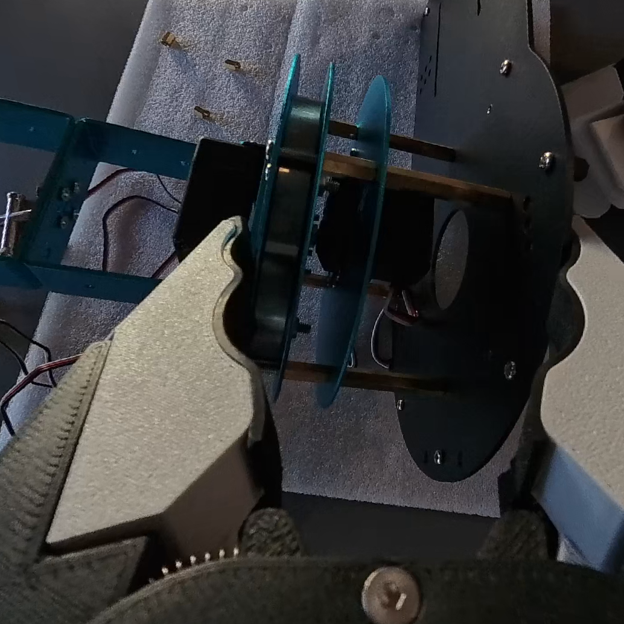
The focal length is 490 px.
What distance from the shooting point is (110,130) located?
18.3 centimetres

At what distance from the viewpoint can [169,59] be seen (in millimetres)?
340

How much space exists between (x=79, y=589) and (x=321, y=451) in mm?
196

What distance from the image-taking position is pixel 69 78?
35.8cm

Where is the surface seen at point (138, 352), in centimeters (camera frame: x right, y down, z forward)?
(-2.9, 0.6, 9.4)

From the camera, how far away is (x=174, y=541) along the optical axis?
71 millimetres

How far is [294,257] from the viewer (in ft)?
0.402

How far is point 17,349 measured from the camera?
31.5 centimetres

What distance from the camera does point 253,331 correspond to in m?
0.126

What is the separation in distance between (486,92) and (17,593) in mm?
171

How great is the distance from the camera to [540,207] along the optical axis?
0.382 ft

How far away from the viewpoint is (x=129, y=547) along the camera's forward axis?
0.067m

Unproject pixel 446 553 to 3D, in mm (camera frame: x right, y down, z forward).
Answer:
(65, 110, 231)

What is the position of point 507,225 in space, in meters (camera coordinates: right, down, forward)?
(0.057, -0.025, 0.131)
